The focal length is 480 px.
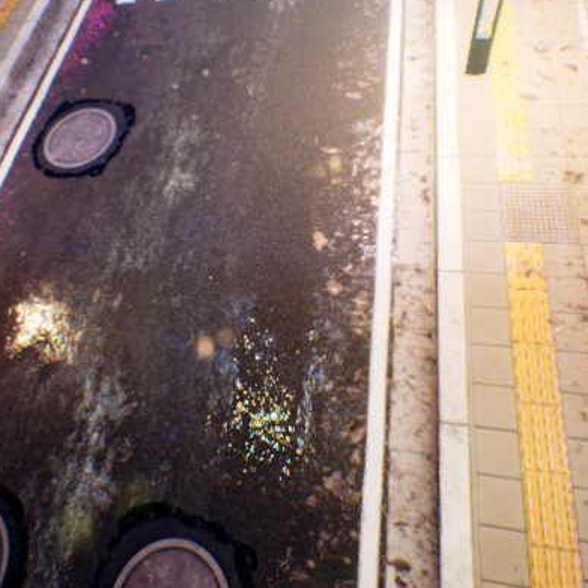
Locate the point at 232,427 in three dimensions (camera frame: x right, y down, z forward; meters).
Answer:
(-0.58, 1.21, 4.60)

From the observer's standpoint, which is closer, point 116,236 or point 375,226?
point 375,226

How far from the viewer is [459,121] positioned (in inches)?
208

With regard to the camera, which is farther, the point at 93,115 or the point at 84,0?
the point at 84,0

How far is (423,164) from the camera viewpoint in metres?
5.37

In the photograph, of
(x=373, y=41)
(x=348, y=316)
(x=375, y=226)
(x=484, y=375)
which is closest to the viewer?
(x=484, y=375)

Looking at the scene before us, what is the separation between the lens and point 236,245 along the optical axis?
5343mm

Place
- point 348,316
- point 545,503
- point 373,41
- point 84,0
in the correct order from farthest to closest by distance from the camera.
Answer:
point 84,0 → point 373,41 → point 348,316 → point 545,503

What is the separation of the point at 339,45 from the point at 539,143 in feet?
9.81

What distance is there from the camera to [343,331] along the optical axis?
4793 mm

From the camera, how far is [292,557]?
4150 mm

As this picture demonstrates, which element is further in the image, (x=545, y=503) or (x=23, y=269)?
(x=23, y=269)

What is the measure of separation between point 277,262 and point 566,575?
3455 mm

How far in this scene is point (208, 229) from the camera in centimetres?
549

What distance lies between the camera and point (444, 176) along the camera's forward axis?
5.04 m

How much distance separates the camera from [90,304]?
5334mm

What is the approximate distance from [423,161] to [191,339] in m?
3.22

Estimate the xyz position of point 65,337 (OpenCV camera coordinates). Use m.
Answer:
(-2.49, 0.45, 5.22)

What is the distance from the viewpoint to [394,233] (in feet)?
16.8

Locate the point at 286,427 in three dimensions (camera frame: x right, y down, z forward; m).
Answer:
(-0.08, 1.18, 4.53)

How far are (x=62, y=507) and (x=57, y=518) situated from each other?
87mm

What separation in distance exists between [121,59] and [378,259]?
5.13 metres

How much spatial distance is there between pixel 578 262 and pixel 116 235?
4.89m
